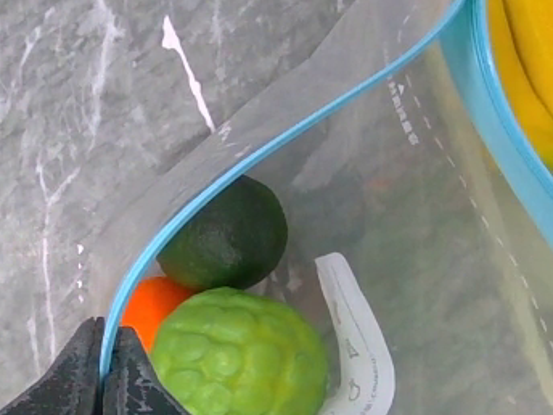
Measured from the camera, the spot at (294,66) is 0.399 m away.
Between the spot at (224,63) and the spot at (346,343), the one that comes first in depth is the spot at (346,343).
The camera's distance to the spot at (286,262) comes out to 0.385 m.
The spot at (110,103) has a depth from the camera of 0.414 m.
The camera sees the spot at (455,224) at a depth of 0.377 m.
